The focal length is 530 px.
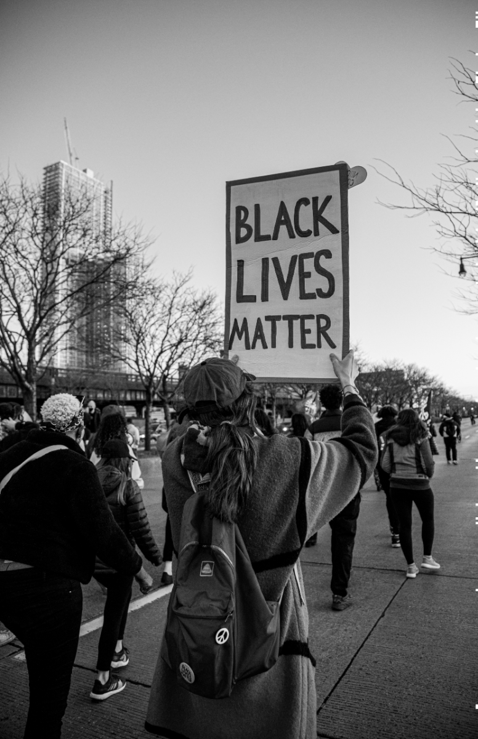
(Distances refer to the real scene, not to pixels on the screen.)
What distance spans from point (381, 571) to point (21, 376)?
38.4ft

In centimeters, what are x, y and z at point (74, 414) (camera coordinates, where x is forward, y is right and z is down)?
(279, -87, 24)

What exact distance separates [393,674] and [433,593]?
5.54 ft

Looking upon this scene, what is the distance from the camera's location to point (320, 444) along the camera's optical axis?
70.0 inches

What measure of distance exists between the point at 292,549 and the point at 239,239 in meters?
1.57

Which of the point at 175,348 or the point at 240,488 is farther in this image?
the point at 175,348

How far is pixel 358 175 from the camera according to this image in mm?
2525

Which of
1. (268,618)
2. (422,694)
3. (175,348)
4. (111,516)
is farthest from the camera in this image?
(175,348)

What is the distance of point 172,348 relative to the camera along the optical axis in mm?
22266

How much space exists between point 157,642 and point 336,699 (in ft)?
4.89

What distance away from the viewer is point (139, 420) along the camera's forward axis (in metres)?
44.2

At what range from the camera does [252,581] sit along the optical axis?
1.56 m

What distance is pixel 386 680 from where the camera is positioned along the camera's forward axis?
3.35 metres

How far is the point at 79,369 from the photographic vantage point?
30.3 meters

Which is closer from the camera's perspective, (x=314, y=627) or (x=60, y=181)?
(x=314, y=627)

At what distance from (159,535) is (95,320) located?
34.5 ft

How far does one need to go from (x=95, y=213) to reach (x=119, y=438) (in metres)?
13.2

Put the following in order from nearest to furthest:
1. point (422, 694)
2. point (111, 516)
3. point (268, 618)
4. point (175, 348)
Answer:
point (268, 618), point (111, 516), point (422, 694), point (175, 348)

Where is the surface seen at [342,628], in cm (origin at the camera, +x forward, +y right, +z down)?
(420, 82, 206)

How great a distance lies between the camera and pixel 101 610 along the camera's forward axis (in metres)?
4.87

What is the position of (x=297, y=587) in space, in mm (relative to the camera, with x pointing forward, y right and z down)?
(1813, 202, 749)

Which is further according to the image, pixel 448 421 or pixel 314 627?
pixel 448 421

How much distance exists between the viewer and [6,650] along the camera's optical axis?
3988mm
